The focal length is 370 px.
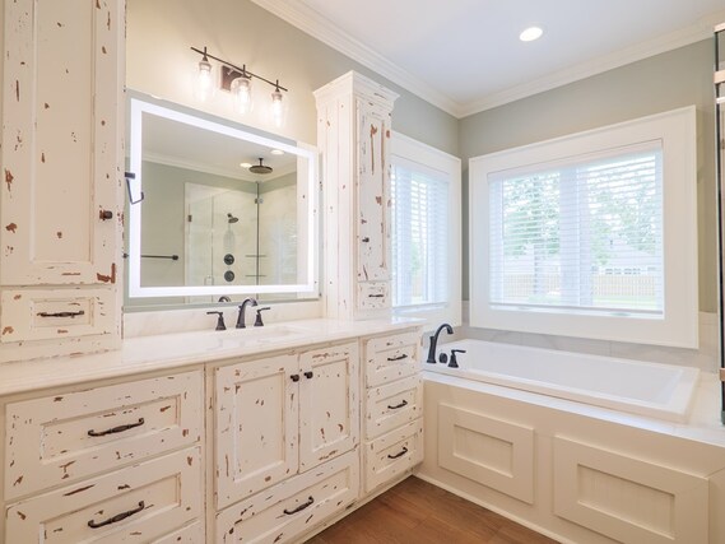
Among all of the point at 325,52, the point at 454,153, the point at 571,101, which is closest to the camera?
the point at 325,52

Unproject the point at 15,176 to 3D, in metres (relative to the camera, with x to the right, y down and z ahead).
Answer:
(-1.04, -0.29, 1.05)

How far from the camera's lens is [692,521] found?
141 cm

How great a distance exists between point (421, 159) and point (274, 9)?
4.78 feet

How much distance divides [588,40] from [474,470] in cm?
276

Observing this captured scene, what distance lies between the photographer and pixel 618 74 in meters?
2.66

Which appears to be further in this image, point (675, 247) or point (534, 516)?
point (675, 247)

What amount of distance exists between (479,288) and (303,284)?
70.5 inches

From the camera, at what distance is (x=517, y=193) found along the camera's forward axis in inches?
123

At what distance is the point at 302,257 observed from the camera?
215cm

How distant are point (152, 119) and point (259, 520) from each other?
66.9 inches

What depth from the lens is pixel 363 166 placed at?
216cm

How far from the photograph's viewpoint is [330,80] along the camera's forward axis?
233 cm

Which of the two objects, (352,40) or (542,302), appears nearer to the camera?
(352,40)

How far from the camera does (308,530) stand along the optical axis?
1.57 metres

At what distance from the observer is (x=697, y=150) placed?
93.5 inches

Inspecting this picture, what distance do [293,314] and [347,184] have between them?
2.66 feet

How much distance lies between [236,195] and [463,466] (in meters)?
1.89

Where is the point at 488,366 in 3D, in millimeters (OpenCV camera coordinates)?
(1033, 778, 3075)

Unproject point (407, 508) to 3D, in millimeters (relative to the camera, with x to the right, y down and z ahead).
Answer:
(224, 1211, 1885)

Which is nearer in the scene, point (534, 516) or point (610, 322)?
point (534, 516)

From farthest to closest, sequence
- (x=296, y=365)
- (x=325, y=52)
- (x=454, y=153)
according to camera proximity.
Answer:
(x=454, y=153)
(x=325, y=52)
(x=296, y=365)

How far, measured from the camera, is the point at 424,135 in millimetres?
3072
